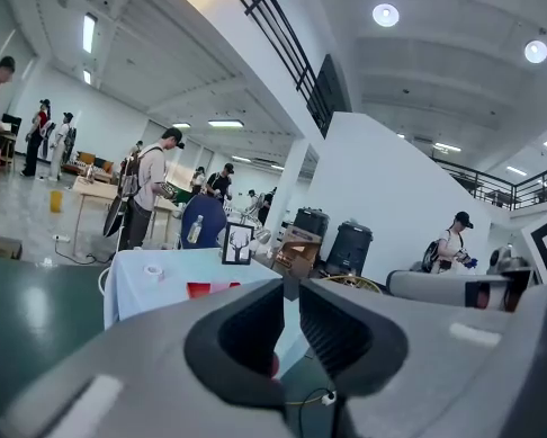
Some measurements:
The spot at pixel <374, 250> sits 2.82 metres from the camera.
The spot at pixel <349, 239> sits 2.51 metres from the camera.
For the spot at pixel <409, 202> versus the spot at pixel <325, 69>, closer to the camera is the spot at pixel <409, 202>.
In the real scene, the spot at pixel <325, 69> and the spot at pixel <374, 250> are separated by 4.36 metres, point to point.
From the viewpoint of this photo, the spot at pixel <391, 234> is 2.71 metres away.
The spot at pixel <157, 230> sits 2.81 metres from the camera.
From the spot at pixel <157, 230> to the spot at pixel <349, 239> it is 3.28 metres.
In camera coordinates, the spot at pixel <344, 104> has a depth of 4.21 metres.
